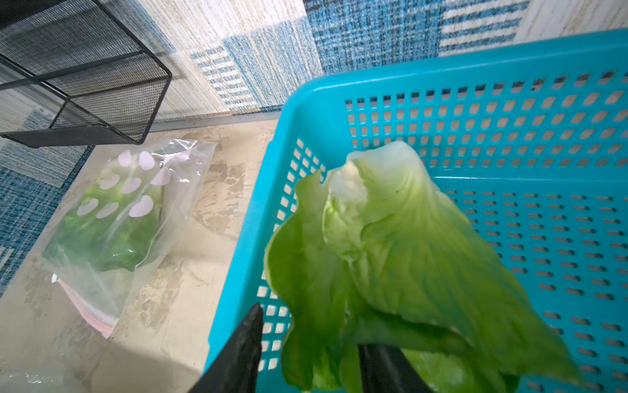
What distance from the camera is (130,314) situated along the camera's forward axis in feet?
0.99

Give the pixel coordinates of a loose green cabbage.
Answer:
(407, 245)

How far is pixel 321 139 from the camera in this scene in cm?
22.2

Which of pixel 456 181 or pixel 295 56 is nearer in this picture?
pixel 456 181

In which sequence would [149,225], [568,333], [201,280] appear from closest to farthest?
[568,333] → [149,225] → [201,280]

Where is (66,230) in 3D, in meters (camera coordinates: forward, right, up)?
(0.277, -0.307, -0.042)

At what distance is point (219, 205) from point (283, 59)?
0.700ft

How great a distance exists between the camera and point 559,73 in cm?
14.3

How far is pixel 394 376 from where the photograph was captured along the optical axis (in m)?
0.06

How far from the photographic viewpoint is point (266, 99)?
375 millimetres

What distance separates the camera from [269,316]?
0.16 metres

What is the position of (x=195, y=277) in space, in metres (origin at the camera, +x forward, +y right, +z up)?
(0.290, -0.151, -0.101)

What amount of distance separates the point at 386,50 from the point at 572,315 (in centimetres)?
28.5

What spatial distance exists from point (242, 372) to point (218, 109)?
0.43m

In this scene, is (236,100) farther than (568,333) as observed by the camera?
Yes

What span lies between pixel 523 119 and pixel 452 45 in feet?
0.41

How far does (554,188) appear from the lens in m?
0.20

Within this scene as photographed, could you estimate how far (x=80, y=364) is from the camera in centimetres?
29.4
